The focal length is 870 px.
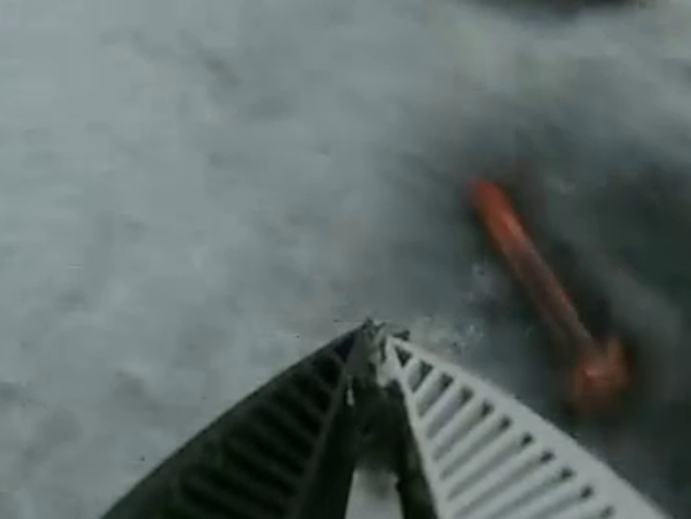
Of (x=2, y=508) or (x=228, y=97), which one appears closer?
(x=2, y=508)

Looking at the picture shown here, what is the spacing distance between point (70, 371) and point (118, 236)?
4.5 centimetres

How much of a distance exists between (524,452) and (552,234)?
13.0cm

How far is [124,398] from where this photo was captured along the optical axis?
251 mm

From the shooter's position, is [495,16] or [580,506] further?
[495,16]

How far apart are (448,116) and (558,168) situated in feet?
0.131

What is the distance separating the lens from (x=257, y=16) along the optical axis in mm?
307

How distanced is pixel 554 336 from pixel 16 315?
171mm

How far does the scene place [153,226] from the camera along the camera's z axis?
0.910 feet

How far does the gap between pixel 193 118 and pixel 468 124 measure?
0.098 m

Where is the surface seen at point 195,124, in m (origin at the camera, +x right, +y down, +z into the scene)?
(-0.049, -0.045, 0.292)

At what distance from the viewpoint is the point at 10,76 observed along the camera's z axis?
345 millimetres

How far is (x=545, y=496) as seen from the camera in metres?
0.091

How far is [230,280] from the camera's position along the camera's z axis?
10.04 inches

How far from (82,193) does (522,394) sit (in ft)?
0.549

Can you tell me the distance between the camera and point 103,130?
309mm

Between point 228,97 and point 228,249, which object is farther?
point 228,97

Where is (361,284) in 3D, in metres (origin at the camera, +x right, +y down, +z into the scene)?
(0.004, 0.007, 0.237)

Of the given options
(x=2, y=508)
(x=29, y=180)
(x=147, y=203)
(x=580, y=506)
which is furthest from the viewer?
(x=29, y=180)

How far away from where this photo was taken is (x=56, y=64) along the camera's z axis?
1.109ft

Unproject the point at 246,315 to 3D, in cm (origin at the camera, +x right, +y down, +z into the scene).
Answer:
(-2.8, 1.6, 24.7)

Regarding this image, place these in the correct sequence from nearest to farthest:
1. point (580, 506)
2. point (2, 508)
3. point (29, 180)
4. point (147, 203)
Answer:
point (580, 506)
point (2, 508)
point (147, 203)
point (29, 180)

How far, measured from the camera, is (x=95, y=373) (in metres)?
0.259
